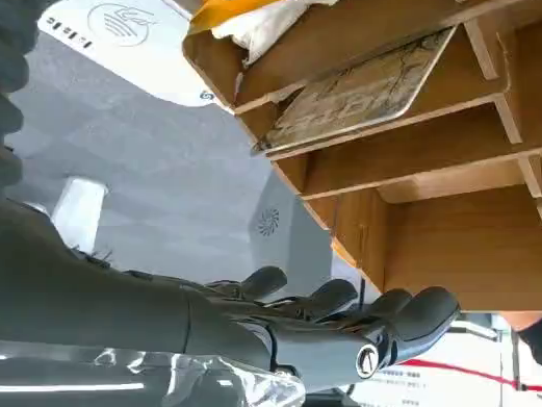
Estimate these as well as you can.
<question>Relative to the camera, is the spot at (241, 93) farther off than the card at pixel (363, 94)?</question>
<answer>yes</answer>
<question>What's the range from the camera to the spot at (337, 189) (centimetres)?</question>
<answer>Estimated at 18.6 cm.</answer>
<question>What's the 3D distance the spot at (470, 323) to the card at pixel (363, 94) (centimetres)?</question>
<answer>I'd say 549.4 cm.</answer>
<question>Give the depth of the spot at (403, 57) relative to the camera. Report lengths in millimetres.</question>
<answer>124 mm from the camera.</answer>
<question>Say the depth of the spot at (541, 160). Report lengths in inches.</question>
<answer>It's roughly 6.0 in from the lens.</answer>
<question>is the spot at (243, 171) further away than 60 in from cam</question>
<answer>yes</answer>
